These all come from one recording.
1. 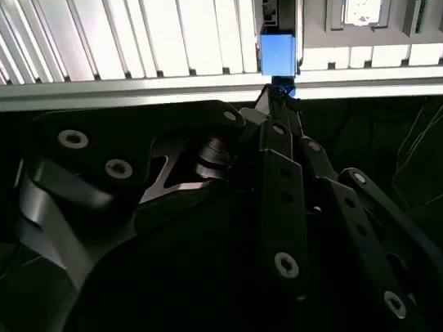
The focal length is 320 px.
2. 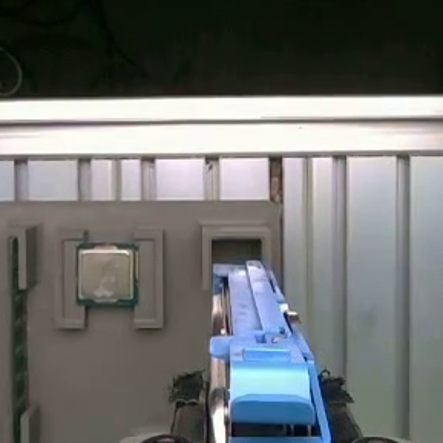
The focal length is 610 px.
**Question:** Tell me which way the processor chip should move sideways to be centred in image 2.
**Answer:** Right.

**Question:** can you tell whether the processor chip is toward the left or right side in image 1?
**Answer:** Right.

